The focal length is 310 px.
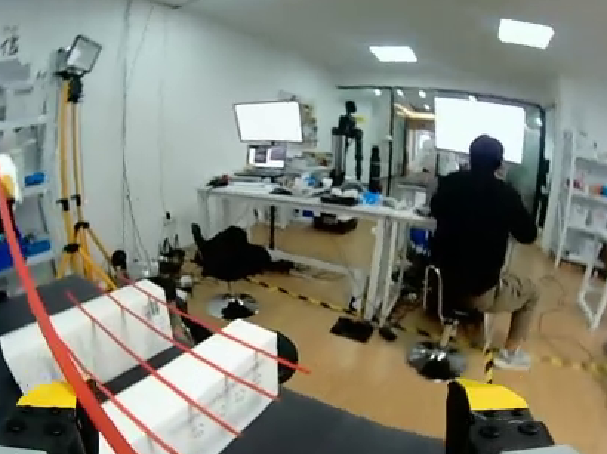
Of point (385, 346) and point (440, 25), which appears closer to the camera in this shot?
point (385, 346)

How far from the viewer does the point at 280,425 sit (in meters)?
0.336

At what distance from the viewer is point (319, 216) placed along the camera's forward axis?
162.59 inches

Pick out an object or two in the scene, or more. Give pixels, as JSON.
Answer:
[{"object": "red tape", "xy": [110, 434]}]

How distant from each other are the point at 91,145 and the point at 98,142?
0.250ft

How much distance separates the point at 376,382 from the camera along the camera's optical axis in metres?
1.412

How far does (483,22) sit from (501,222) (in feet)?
8.728

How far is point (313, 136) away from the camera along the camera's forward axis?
17.275 ft

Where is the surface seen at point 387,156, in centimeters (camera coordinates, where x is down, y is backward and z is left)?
(-135.1, -568.2, -159.4)

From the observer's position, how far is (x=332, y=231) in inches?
158.26

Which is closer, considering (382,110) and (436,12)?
(436,12)

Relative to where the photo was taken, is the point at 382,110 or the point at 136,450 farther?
the point at 382,110

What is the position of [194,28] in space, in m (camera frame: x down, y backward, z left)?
(-2.189, -2.750, 1.109)

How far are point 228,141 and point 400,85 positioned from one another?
3.599 metres

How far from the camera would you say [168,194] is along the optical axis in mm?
2897

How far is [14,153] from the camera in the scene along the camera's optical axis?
1103 mm

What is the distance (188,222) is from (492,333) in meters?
3.000

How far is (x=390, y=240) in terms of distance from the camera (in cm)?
182.9
